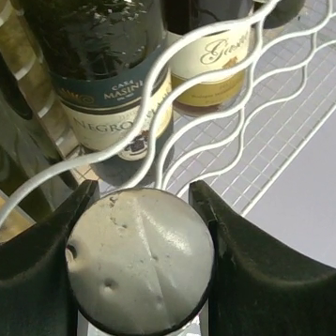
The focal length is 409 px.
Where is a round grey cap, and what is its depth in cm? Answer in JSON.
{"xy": [141, 264], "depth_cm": 8.9}
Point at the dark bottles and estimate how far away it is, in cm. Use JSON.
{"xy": [105, 15], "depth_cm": 18.2}
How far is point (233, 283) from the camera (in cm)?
7.1
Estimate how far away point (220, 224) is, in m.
0.097
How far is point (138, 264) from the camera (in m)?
0.089
